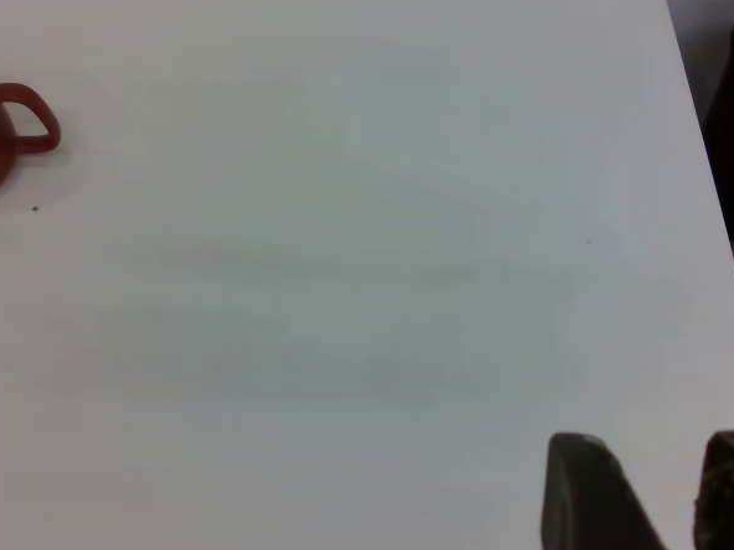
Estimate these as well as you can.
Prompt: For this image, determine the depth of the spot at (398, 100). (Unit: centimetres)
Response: 61.3 cm

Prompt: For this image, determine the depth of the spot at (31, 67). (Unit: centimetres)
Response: 60.4 cm

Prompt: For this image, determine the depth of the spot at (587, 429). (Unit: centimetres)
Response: 48.3 cm

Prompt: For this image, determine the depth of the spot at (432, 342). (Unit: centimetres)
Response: 50.6 cm

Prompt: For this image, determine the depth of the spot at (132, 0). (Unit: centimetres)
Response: 65.0 cm

